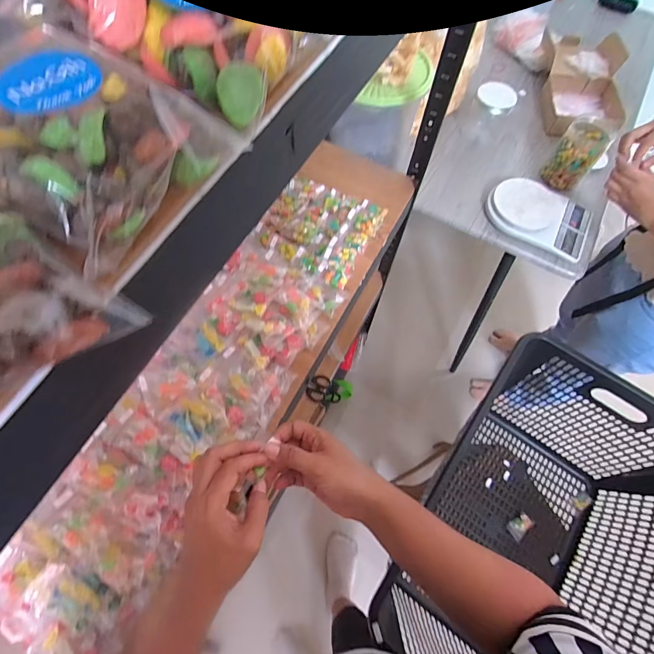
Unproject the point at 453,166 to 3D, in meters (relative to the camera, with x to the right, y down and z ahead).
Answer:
(0.288, -0.364, 0.849)

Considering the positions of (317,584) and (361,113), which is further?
(317,584)

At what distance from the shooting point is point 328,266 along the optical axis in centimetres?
61.1

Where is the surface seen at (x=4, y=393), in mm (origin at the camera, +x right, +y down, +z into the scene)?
(-93, 19, 109)

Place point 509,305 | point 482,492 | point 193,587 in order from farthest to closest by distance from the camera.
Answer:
point 509,305, point 482,492, point 193,587

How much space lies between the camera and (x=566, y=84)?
876 millimetres

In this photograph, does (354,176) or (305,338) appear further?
(354,176)

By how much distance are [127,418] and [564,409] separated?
778 millimetres

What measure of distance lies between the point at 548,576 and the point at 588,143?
0.880 metres

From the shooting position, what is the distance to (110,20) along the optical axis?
13.4 cm

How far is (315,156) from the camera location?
0.763 meters

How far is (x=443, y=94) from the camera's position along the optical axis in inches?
21.85

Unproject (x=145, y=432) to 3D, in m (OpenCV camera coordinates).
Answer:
(-0.232, 0.135, 0.480)

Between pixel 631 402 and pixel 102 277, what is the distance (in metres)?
0.790

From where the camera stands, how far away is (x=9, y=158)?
0.108 meters

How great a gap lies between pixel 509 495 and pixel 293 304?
64.9cm

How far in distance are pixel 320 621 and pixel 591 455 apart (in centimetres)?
85.3

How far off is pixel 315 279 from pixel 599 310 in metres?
0.613

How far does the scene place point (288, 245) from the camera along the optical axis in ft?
2.081

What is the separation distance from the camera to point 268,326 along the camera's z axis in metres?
0.546

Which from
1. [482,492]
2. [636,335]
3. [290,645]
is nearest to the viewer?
[636,335]

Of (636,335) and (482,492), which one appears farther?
(482,492)

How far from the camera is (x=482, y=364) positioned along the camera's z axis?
51.06 inches
